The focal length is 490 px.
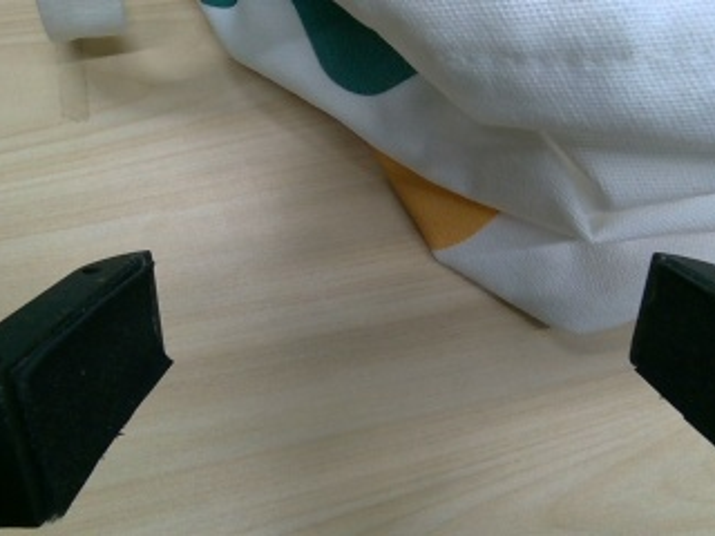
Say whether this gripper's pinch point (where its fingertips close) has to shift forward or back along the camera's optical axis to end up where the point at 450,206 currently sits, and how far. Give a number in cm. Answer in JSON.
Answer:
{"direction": "forward", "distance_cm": 3.8}

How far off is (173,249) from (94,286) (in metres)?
0.086

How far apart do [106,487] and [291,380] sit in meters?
0.061

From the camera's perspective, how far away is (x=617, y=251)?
0.134 m

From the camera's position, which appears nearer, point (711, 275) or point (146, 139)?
point (711, 275)

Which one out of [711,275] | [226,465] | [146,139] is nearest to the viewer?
[711,275]

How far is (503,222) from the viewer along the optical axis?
0.143 meters

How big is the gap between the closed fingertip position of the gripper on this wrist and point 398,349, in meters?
0.049

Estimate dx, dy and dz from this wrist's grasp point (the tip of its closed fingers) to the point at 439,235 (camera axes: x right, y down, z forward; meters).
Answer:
(0.015, -0.012, 0.043)

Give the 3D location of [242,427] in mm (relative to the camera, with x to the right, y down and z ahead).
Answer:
(-35, 48, 146)

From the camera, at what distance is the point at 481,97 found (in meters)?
0.094

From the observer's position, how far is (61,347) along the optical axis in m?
0.065

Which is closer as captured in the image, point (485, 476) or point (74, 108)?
point (485, 476)

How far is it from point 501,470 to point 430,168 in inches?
3.63

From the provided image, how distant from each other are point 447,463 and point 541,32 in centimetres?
11.7

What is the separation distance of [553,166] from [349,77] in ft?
0.208

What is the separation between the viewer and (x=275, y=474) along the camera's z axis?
143 mm

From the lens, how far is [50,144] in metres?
0.167

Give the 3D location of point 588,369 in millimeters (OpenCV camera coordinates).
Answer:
(74, 33, 154)

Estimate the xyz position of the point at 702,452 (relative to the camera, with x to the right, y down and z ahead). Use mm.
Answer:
(107, 57, 148)

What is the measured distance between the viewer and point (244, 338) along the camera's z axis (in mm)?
153

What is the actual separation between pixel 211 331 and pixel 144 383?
2.65 inches

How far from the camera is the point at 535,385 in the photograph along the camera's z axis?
0.500 ft

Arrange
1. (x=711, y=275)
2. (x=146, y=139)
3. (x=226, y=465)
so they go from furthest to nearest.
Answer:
(x=146, y=139) → (x=226, y=465) → (x=711, y=275)

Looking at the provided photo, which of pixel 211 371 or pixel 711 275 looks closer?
pixel 711 275

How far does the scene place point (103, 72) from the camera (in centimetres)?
17.6

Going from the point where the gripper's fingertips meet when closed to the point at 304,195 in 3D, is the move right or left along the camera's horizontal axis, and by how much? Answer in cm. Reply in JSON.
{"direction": "left", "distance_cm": 2.9}
